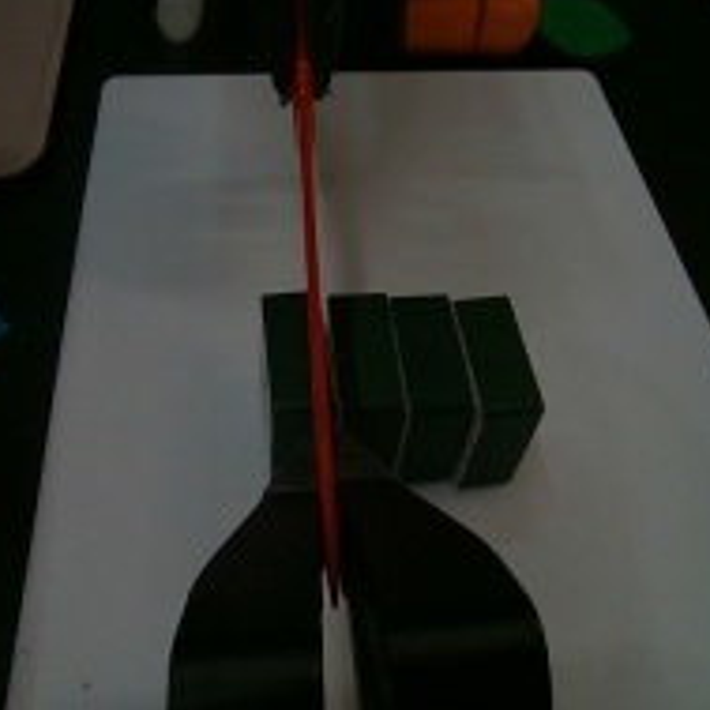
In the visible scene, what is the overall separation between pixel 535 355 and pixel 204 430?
13.8cm

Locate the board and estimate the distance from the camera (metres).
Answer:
(185,279), 0.252 metres

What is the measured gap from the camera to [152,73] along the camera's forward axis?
32.0 cm

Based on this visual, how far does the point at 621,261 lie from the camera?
0.280 m

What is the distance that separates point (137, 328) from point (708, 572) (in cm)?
22.7

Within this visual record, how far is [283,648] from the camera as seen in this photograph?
2.83 inches

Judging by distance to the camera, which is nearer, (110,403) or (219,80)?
(110,403)

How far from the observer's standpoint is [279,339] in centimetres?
18.5

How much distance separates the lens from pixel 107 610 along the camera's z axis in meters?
0.182

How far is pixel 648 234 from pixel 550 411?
0.102 m

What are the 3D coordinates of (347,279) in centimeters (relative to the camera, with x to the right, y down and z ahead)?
(-0.4, -2.5, 26.0)

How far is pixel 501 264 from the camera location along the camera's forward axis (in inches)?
10.73

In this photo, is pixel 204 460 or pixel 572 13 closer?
pixel 204 460

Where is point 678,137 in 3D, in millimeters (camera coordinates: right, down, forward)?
(175, -89, 331)

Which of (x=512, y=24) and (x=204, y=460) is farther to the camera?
(x=512, y=24)

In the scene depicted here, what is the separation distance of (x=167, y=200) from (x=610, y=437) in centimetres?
21.0

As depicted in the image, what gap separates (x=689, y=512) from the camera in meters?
0.220

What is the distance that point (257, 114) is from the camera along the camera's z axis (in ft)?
1.009
